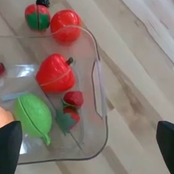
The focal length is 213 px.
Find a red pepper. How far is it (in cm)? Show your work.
Pixel: (56, 73)
Edge pixels: (44, 59), (65, 90)
Span in the image = sqrt((65 - 44)**2 + (90 - 59)**2) = 37 px
Physical span ~ 5.6 cm
Distance = focal length * physical span / span in the image = 213 * 5.6 / 37 = 32.2 cm
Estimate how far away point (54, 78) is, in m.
0.310
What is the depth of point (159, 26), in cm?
40.8
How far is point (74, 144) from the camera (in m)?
0.338
